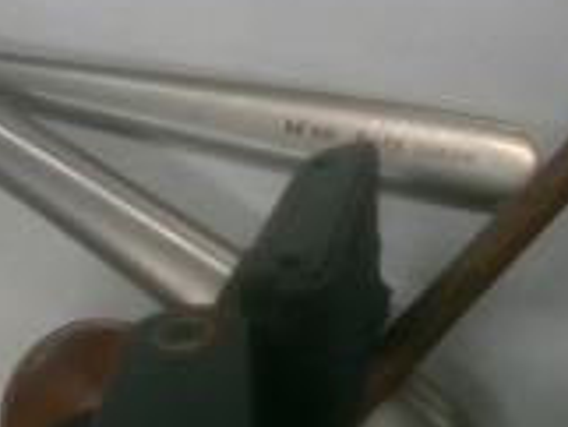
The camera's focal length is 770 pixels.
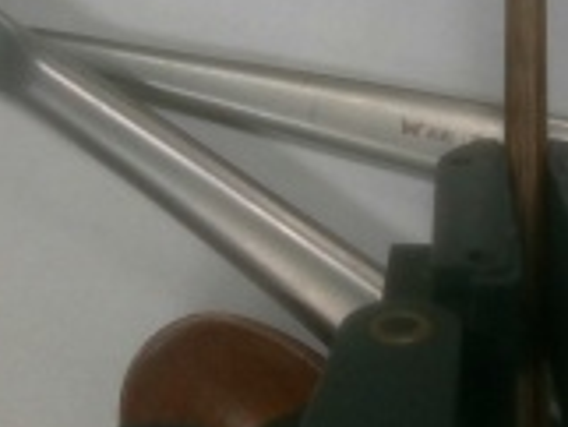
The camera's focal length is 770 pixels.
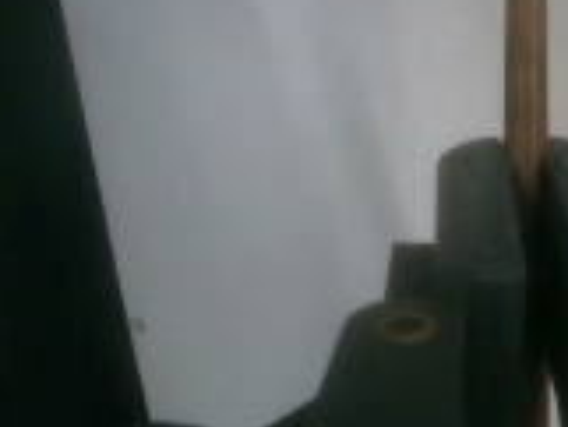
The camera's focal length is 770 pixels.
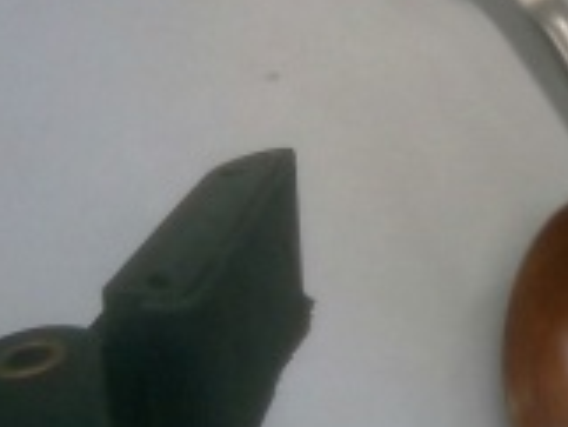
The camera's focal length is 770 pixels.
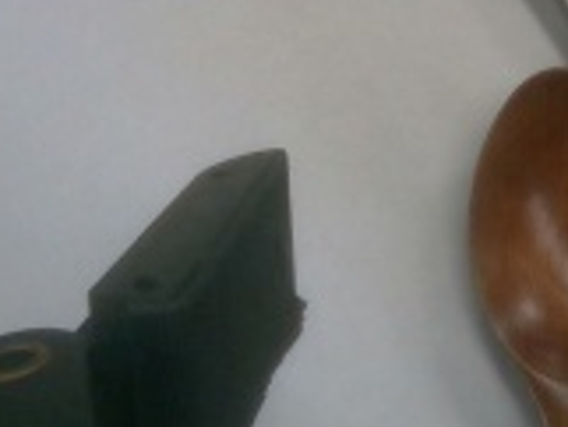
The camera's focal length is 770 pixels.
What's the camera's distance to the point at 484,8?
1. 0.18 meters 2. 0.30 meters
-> 1
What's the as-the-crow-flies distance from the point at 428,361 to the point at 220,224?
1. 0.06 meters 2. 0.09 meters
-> 2
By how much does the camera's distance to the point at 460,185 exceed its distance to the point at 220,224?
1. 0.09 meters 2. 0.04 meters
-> 1
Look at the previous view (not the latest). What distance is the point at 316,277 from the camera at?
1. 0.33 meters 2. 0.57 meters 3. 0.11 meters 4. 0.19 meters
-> 4
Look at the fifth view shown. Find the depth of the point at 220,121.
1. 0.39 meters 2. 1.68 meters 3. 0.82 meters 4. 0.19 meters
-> 4
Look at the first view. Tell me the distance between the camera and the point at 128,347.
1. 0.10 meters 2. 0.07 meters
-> 2
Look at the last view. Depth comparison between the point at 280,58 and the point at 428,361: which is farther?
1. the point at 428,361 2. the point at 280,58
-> 2
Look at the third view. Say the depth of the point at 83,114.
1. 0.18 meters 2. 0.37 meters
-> 1
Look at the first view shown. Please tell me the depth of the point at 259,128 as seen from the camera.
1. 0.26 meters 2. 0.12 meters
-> 2
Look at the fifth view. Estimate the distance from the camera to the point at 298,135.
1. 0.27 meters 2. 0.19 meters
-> 2
